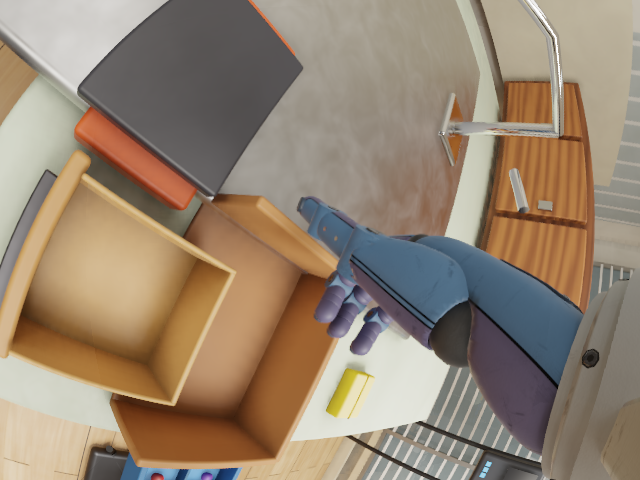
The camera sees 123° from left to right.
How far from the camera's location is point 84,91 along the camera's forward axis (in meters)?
0.130

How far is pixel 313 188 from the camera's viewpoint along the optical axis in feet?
1.100

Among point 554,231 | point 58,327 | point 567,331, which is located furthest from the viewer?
point 554,231

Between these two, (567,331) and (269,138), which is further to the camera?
(269,138)

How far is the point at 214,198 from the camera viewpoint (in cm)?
24.4

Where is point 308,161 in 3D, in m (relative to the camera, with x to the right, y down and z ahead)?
(-0.013, -0.087, 0.323)

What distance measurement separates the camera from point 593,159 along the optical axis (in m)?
1.372

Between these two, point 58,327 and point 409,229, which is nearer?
point 58,327

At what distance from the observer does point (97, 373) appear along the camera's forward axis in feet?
0.498

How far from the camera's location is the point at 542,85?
113.3cm

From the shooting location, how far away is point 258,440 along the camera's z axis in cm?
27.5

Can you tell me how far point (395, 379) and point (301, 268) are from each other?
0.501 m

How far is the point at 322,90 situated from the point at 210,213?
0.633 ft

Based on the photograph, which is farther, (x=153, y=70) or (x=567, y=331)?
(x=153, y=70)

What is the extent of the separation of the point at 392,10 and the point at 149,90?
1.521 ft

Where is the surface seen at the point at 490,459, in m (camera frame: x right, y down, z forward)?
(1.046, 1.347, 1.271)

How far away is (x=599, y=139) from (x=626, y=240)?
4.822 feet

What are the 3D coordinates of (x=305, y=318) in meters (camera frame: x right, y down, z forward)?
(-0.016, 0.088, 0.326)

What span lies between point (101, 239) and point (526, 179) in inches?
52.24

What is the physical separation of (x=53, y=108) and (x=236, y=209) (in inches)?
6.87

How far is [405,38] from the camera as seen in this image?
0.451 metres

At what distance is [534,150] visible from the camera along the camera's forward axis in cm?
103.2

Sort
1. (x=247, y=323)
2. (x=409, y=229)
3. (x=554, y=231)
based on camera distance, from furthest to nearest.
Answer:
(x=554, y=231) > (x=409, y=229) > (x=247, y=323)
